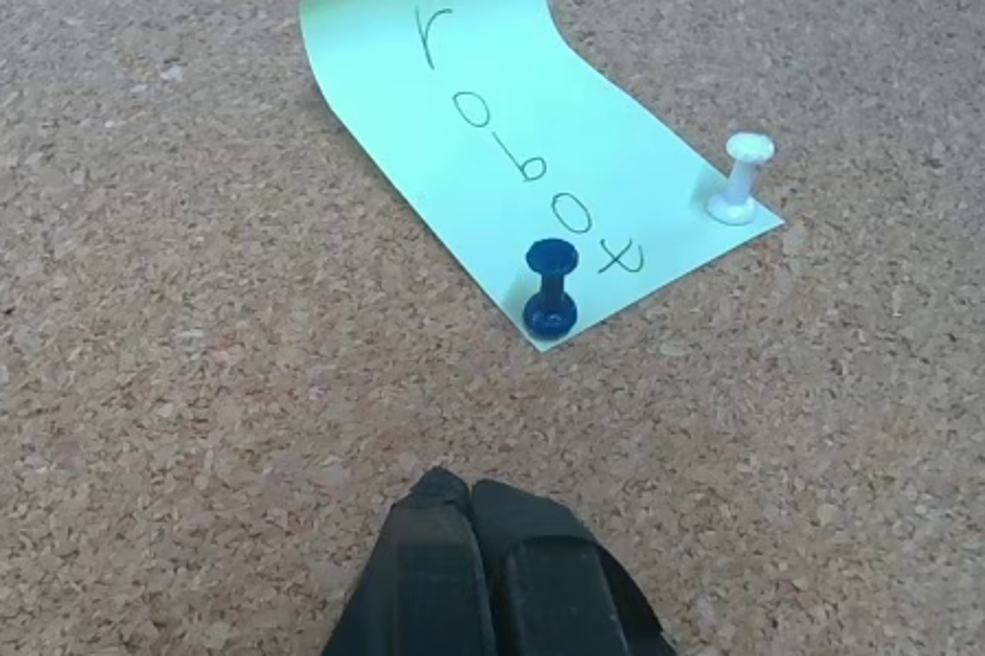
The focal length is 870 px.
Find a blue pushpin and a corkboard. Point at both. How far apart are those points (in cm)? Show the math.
Blue pushpin: at (551, 288), depth ≈ 12.1 cm
Corkboard: at (18, 455), depth ≈ 11.2 cm
Offset in the image plane ≈ 7.5 cm
Depth offset = 12.1 − 11.2 = 0.9 cm
Distance = √(offset in the image plane² + depth offset²) = √(7.5² + 0.9²) = 7.6 cm
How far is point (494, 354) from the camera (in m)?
0.123
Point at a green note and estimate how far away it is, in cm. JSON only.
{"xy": [499, 134], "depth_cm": 15.0}
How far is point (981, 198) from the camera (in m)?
0.144
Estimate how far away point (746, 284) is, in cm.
13.2
